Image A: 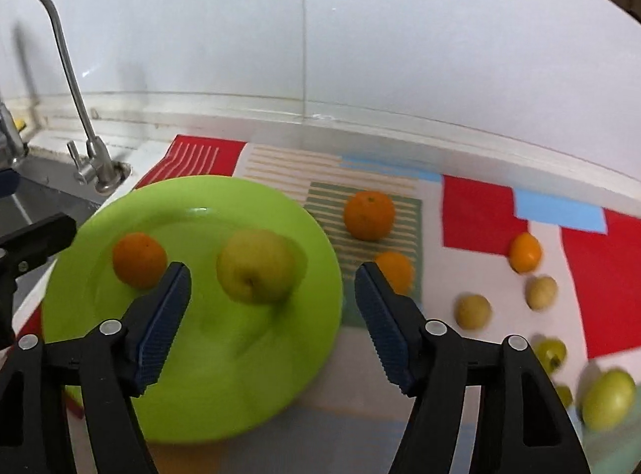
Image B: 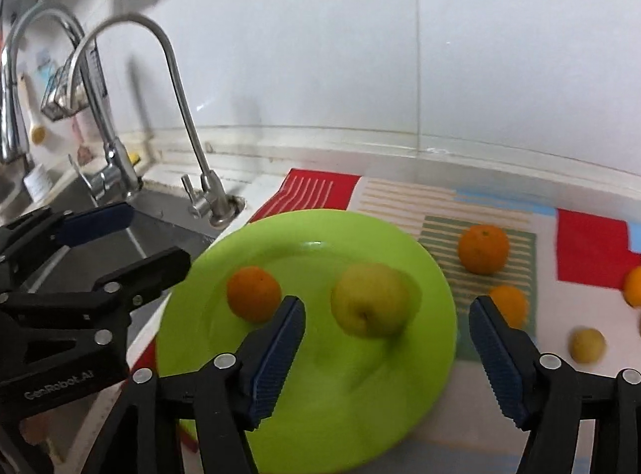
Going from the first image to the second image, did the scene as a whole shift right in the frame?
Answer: Yes.
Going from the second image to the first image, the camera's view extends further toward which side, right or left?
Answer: Right.
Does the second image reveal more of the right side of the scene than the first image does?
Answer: No.
